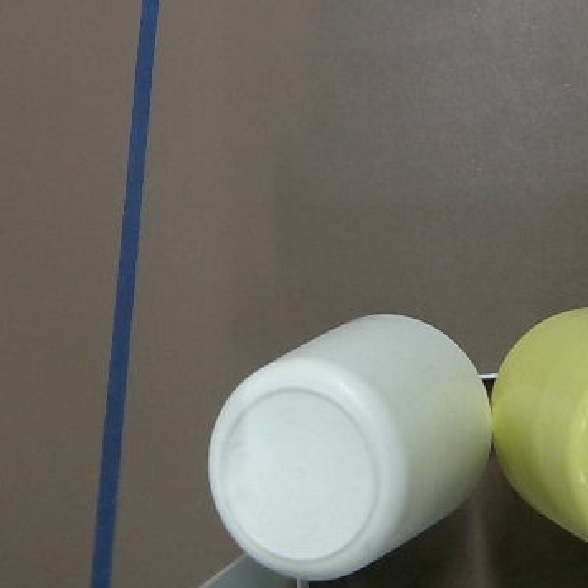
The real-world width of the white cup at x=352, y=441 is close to 5.8 cm.
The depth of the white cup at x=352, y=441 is 19.7 cm.
